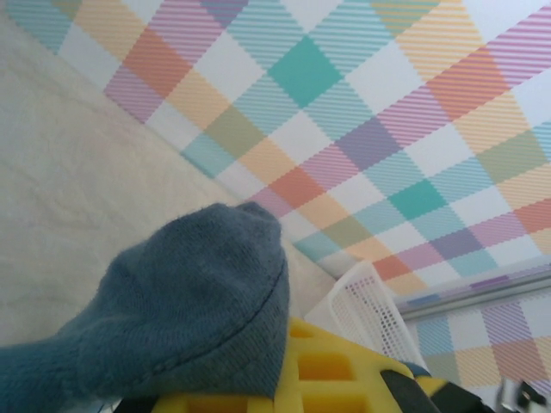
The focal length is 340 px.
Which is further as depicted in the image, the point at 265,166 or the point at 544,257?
the point at 544,257

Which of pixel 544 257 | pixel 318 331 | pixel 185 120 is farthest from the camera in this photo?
pixel 544 257

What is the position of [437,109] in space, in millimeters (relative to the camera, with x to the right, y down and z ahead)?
(270, -158, 542)

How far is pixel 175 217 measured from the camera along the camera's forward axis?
609 millimetres

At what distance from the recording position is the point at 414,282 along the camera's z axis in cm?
89.1

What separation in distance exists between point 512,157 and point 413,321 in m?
0.56

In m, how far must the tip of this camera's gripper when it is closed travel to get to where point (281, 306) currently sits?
0.02

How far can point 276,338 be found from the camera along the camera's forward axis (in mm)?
68

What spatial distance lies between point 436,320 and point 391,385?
101.6 centimetres

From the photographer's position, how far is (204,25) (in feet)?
1.65

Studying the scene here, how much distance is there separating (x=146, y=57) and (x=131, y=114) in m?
0.13

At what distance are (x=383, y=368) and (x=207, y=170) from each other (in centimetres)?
67.5

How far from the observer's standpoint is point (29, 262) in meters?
0.42

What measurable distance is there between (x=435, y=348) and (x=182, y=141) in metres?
0.82

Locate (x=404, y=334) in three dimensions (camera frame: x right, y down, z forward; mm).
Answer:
(333, 316, 837)

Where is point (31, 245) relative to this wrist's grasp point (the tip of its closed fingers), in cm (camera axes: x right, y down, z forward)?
(-30.6, 1.3, 33.4)

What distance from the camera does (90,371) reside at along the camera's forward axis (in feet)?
0.21

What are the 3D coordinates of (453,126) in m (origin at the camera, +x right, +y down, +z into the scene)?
(0.304, -0.136, 0.558)

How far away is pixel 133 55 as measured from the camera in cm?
55.3

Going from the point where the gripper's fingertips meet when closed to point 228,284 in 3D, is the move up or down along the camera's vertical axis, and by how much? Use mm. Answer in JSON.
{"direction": "up", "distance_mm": 19}

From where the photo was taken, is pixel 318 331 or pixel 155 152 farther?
pixel 155 152

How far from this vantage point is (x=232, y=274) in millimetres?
73

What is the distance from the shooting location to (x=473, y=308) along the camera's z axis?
0.87 m

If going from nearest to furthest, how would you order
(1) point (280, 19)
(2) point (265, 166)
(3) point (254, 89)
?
(1) point (280, 19) < (3) point (254, 89) < (2) point (265, 166)

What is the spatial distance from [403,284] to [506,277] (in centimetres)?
24.0

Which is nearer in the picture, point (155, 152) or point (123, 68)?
point (123, 68)

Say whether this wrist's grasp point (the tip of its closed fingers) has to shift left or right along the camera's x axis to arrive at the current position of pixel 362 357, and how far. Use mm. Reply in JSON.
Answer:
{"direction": "right", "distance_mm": 18}
